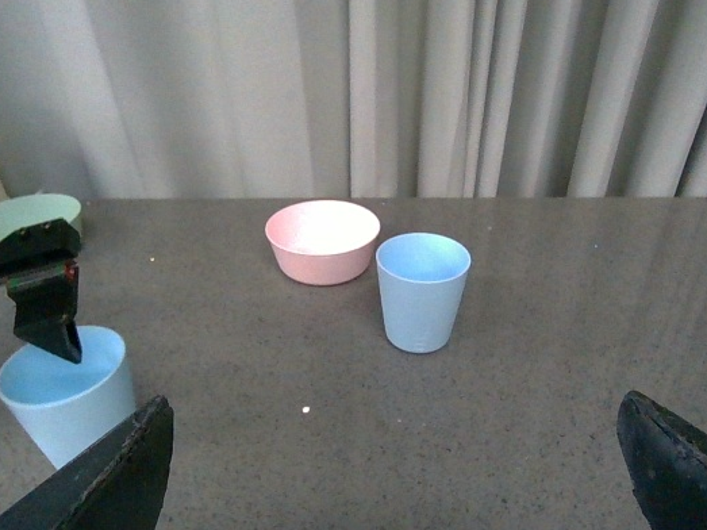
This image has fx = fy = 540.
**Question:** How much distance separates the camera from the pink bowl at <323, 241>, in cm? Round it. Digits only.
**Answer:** 63

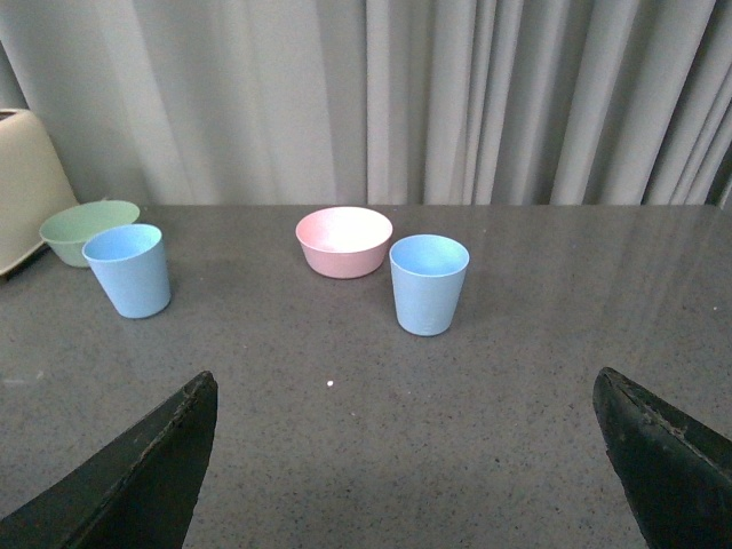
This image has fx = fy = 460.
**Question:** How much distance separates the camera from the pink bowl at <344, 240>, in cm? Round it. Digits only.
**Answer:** 63

